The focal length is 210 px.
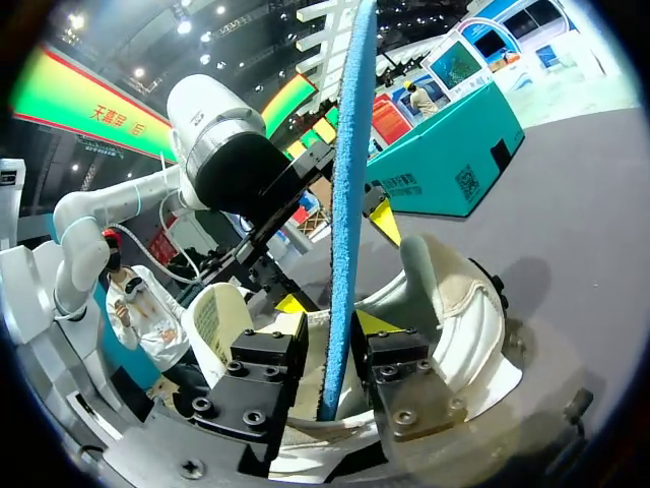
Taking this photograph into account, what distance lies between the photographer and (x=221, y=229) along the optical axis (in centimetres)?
528.6

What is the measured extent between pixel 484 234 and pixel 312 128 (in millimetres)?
7647

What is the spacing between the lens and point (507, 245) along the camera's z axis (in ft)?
0.578

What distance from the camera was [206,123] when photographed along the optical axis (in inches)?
6.74

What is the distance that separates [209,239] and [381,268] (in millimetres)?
5267

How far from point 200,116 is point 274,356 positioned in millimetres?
235

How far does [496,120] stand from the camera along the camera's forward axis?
26.9cm

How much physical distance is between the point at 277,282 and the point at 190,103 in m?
0.237

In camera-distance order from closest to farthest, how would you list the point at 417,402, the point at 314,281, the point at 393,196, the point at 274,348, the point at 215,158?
the point at 417,402, the point at 274,348, the point at 215,158, the point at 393,196, the point at 314,281

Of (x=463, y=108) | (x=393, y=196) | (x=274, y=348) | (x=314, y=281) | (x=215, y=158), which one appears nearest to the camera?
(x=274, y=348)

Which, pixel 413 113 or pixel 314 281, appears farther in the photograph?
pixel 413 113

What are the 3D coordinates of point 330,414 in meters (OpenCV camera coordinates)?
(0.000, 0.082, 0.073)

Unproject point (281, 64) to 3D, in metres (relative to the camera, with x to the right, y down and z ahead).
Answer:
(-1.522, -5.401, 5.198)

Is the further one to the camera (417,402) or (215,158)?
(215,158)

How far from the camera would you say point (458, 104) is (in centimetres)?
39.6

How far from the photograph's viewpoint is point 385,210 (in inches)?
6.18

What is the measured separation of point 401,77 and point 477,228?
29.900 ft

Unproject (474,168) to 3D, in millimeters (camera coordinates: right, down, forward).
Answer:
(227, -102, 270)

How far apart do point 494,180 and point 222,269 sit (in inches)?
94.01

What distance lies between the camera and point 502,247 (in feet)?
0.594

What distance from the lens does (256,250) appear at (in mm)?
187

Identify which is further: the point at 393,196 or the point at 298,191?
the point at 393,196

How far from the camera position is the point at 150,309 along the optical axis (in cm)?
89.0
